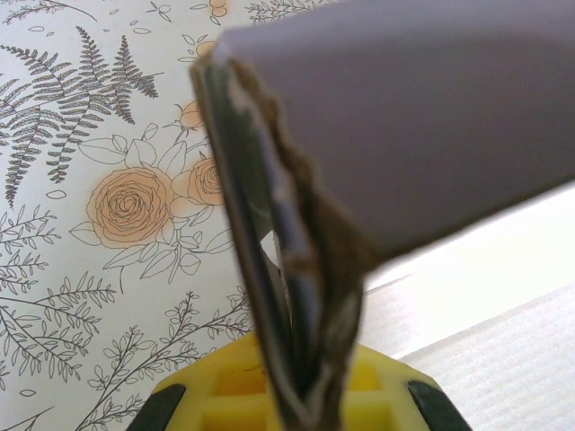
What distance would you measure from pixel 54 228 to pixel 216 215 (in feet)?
0.242

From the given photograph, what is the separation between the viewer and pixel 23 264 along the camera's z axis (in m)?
0.152

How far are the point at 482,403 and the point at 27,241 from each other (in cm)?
20.5

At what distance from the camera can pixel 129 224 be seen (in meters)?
0.160

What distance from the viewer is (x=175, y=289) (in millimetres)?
150

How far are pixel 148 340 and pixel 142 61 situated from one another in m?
0.148

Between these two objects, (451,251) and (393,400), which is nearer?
(393,400)

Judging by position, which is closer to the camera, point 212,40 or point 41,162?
point 41,162

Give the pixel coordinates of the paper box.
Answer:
[431, 135]

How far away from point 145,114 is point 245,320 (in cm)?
11.7

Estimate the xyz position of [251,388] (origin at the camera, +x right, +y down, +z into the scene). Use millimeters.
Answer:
(-8, 36, 73)

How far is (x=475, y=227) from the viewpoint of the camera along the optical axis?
0.163 meters

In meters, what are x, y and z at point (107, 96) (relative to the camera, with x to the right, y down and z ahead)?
(-0.098, -0.064, 0.185)

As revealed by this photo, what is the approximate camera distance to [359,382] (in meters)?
0.071

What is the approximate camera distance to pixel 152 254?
15.5cm

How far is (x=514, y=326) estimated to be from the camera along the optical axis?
0.148m

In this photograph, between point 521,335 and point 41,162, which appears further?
point 41,162

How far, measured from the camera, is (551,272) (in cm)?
15.6
